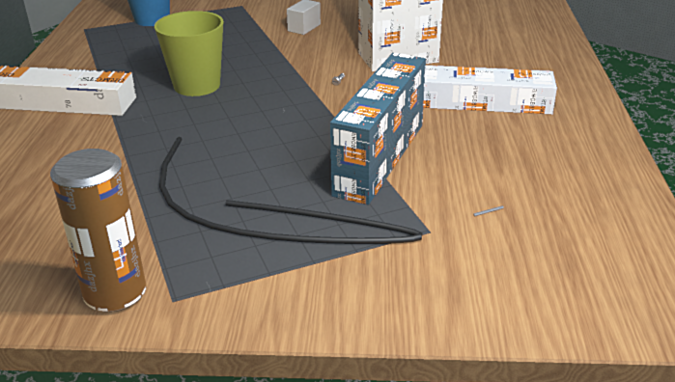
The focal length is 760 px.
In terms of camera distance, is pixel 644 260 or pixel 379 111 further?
pixel 379 111

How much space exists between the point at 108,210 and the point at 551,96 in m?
0.552

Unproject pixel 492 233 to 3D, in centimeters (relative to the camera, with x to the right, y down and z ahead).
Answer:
(14.8, 4.1, 72.6)

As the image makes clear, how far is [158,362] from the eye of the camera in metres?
0.616

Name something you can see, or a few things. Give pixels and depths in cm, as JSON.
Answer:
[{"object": "box", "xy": [490, 90], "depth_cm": 91.2}, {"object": "can", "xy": [99, 228], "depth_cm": 59.3}]

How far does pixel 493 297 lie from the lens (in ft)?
2.141

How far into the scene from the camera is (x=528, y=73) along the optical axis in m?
0.930

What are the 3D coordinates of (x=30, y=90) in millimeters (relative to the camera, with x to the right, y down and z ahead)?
(-372, -122, 928)

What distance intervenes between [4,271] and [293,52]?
20.81 inches

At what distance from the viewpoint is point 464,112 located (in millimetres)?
927

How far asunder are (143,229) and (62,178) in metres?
0.175

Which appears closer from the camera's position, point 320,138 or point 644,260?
point 644,260

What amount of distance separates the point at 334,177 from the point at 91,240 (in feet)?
0.847

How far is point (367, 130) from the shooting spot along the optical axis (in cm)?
71.9

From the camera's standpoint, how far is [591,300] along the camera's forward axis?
2.125ft

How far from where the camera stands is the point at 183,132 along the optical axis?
895 millimetres

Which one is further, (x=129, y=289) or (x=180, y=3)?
(x=180, y=3)

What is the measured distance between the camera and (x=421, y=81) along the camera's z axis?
853 millimetres
